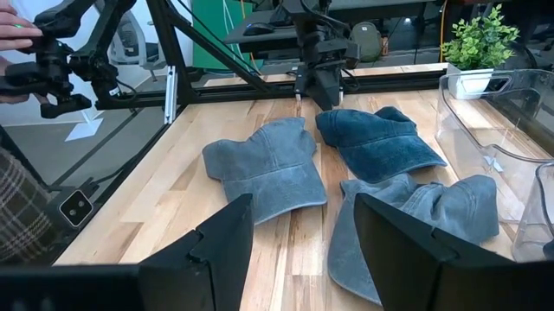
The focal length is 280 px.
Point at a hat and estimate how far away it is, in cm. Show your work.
Location: (262, 167)
Opposite edges: (222, 185), (312, 158)
Apparent size = √((312 − 222)² + (185 − 158)²) = 94 px
Real size ≈ 14.9 cm
Distance from the camera = focal length × real size / apparent size = 280 × 14.9 / 94 = 44.4 cm
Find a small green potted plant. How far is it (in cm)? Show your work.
Location: (478, 51)
Opposite edges: (453, 31), (497, 66)
Apparent size = √((497 − 453)² + (66 − 31)²) = 56 px
Real size ≈ 11.1 cm
Distance from the camera = focal length × real size / apparent size = 280 × 11.1 / 56 = 55.5 cm
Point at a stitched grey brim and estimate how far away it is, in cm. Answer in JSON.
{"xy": [287, 189], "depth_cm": 38.3}
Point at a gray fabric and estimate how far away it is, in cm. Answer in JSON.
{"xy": [456, 207], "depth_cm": 30.6}
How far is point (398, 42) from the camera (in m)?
3.536
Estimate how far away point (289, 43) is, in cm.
106.6
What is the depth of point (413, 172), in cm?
44.3
